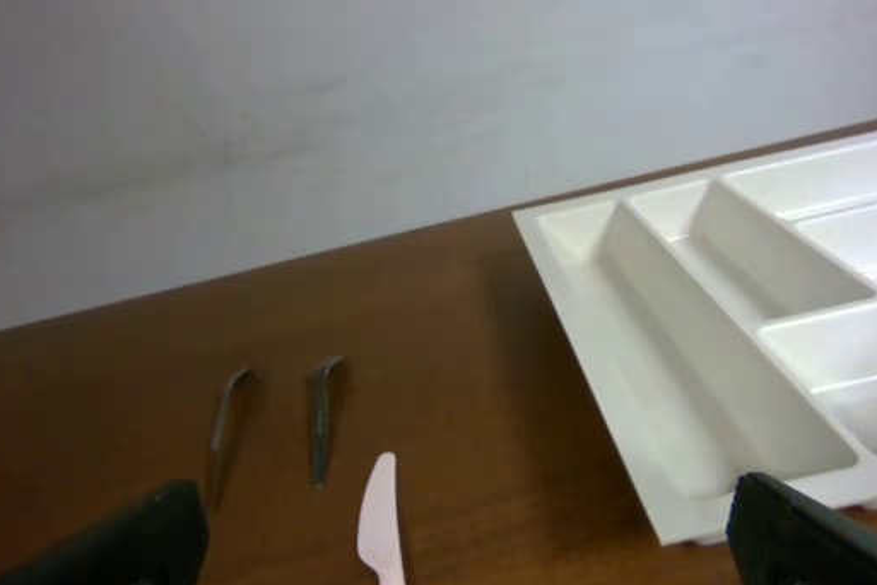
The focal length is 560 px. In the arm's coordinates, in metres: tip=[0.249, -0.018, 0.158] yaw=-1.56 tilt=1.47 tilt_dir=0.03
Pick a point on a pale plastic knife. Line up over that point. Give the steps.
Pale plastic knife: at (376, 537)
Going straight down, the gripper lands: below the picture
Gap right in the picture ≈ -0.081 m
Gap up in the picture ≈ 0.119 m
Picture right, in the arm's axes = (cos(yaw), sin(yaw)) = (cos(-1.56), sin(-1.56)) = (0.011, -1.000)
Picture up, in the arm's axes = (-sin(yaw), cos(yaw)) = (1.000, 0.011)
Move = gap right × picture right + gap up × picture up = -0.081 × (0.011, -1.000) + 0.119 × (1.000, 0.011) = (0.118, 0.082) m
Target = tip + move = (0.249, -0.018) + (0.118, 0.082) = (0.367, 0.064) m
Length of the move = √(0.118² + 0.082²) = 0.144 m
Already lined up (within 0.02 m)? 0.144 ≥ 0.02, so no
